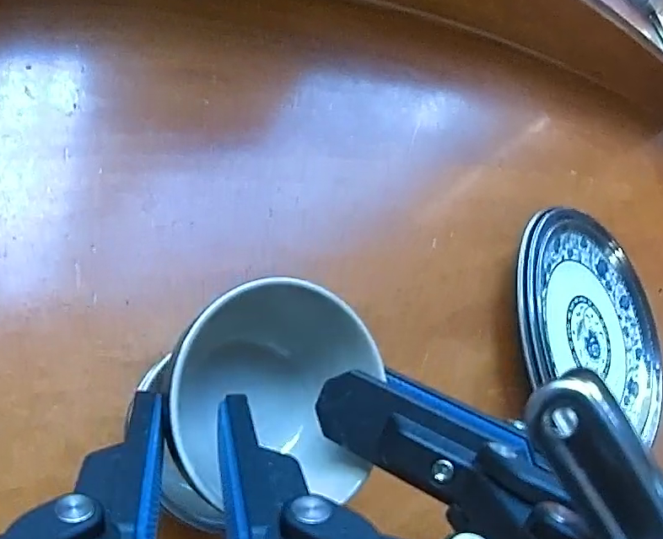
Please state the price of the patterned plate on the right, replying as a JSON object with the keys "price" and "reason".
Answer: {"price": null, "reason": "The price cannot be determined from the photograph."}
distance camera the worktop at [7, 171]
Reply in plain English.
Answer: The camera is 15.4 centimetres from the worktop at [7, 171].
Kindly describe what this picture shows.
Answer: Black gripper fingers with blue edges are positioned at a round vessel with a pale interior on a shiny brown wooden surface, with blue-and-white patterned plates to the right.
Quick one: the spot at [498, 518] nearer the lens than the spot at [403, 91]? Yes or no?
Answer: Yes.
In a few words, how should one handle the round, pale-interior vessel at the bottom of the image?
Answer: Grip the rim gently but securely.
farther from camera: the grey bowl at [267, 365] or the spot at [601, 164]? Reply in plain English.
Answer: The more distant is the spot at [601, 164].
